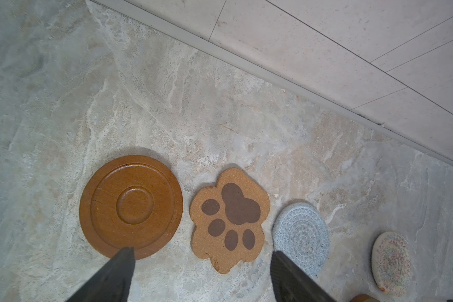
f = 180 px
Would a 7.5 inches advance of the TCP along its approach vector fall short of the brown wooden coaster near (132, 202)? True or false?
false
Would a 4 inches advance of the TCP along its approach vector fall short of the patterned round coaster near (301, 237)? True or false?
true
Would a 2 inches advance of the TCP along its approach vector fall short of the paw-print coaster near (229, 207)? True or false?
true
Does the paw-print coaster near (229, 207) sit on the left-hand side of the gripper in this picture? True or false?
false
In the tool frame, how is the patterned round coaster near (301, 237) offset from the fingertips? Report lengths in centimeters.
14.8 centimeters to the right, then 14.3 centimeters down, then 12.3 centimeters forward
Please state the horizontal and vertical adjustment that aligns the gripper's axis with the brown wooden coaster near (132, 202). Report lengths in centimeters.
8.4 centimeters to the left, then 5.1 centimeters down
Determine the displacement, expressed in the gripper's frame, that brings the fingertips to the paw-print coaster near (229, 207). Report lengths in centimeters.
3.4 centimeters to the right, then 8.4 centimeters down, then 12.0 centimeters forward
